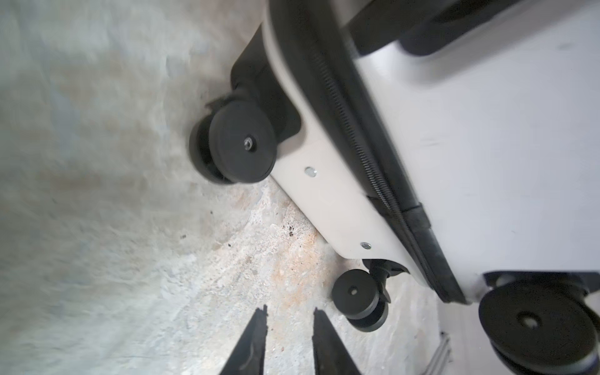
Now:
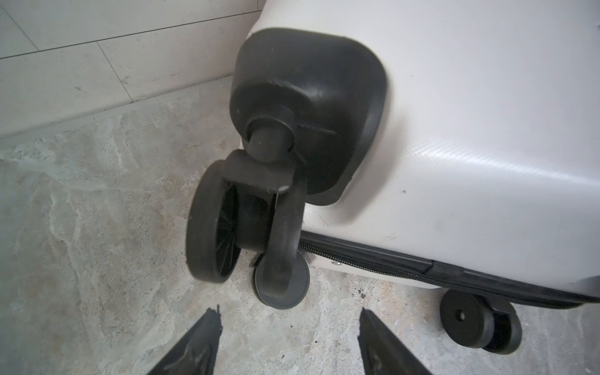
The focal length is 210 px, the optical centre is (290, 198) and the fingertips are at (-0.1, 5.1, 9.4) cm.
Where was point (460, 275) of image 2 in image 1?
[423, 230]
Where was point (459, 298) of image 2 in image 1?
[359, 277]
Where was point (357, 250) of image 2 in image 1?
[380, 146]
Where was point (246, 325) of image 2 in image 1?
[153, 170]
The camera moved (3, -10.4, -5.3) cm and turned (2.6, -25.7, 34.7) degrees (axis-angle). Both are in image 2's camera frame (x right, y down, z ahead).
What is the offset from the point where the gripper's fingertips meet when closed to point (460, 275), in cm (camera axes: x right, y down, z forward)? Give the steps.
In image 1: (423, 230)
Lens distortion: small
Corrected for the turn = (423, 230) rotated by (-2.6, 25.7, -34.7) degrees = (613, 92)
Parallax in y = 92 - 275 = -183 px
Pixels from centre = 92 - 198 = -106 px
Depth = (focal length * move down - pixels from centre * move ahead) / parallax = (210 * (-10.4) - (-106) * (-5.3)) / (-183) = (-2184 - 561.8) / (-183) = -2745.8 / (-183) = 15.0 cm
Right of the camera ~ 12.2 cm
Down from the camera ~ 5.1 cm
From the fingertips = (right, down, depth) - fingertips = (12.2, 5.1, 15.0) - (-0.1, 5.1, 9.4) = (12.3, 0.0, 5.6) cm
Would closing now pinch that exact spot? no
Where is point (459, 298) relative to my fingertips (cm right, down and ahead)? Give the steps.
In image 1: (359, 277)
Lens distortion: small
Corrected for the turn = (359, 277) rotated by (-2.6, 25.7, -34.7) degrees = (545, 209)
Parallax in y = 209 - 298 = -89 px
Pixels from centre = 209 - 198 = 11 px
Depth = (focal length * move down - pixels from centre * move ahead) / parallax = (210 * (-10.4) - 11 * (-5.3)) / (-89) = (-2184 - (-58.3)) / (-89) = -2125.7 / (-89) = 23.9 cm
Right of the camera ~ 19.4 cm
Down from the camera ~ 10.5 cm
From the fingertips = (right, down, depth) - fingertips = (19.4, 10.5, 23.9) - (-0.1, 5.1, 9.4) = (19.5, 5.4, 14.5) cm
Would closing now pinch that exact spot? no
